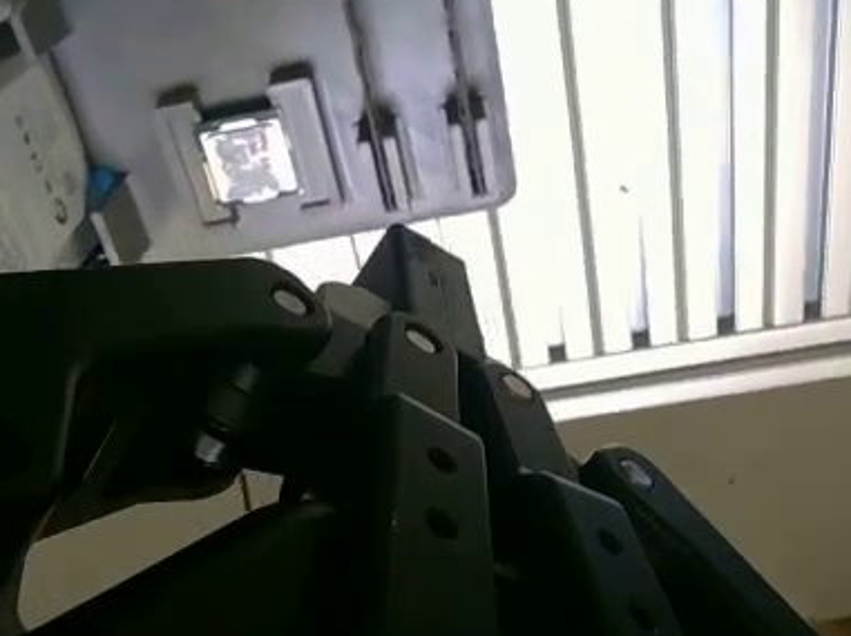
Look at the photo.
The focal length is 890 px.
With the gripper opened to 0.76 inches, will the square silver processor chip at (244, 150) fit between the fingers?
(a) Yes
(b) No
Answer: (b)
